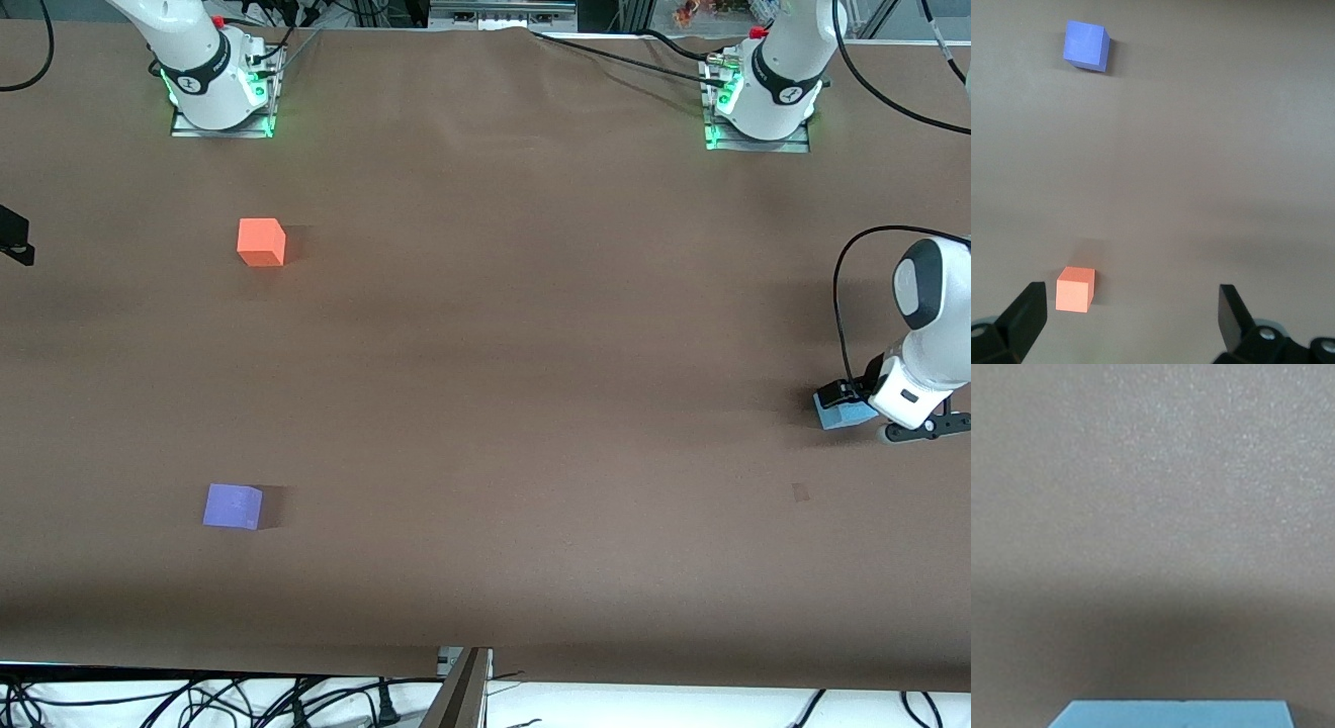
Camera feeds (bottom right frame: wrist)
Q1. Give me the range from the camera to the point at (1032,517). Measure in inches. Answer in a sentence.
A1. The distance from the camera to the point at (1032,517) is 6.9 in.

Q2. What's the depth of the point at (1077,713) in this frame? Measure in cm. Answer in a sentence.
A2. Along the camera's viewing axis, the point at (1077,713) is 16.5 cm out.

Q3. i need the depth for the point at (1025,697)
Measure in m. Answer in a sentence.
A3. The camera sees the point at (1025,697) at a depth of 0.175 m.

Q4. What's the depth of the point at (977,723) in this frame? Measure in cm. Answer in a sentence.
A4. The camera is separated from the point at (977,723) by 17.7 cm.

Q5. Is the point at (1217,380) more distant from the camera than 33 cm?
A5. no

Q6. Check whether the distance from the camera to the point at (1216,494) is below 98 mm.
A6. no

